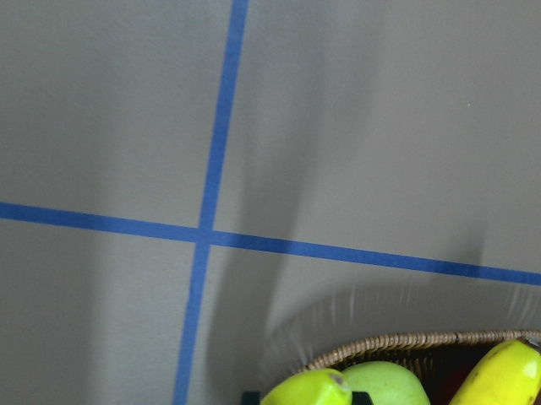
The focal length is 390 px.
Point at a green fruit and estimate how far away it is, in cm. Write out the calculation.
Pixel: (314, 387)
Edge pixels: (275, 386), (348, 386)
Apparent span = 348 - 275 = 73 px
Real span ~ 3.1 cm
Depth = focal length * real span / apparent span = 390 * 3.1 / 73 = 16.6 cm
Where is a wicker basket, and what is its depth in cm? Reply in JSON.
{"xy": [433, 354], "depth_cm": 29.8}
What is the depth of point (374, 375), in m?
0.255
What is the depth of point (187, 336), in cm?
27.0
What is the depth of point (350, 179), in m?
0.276
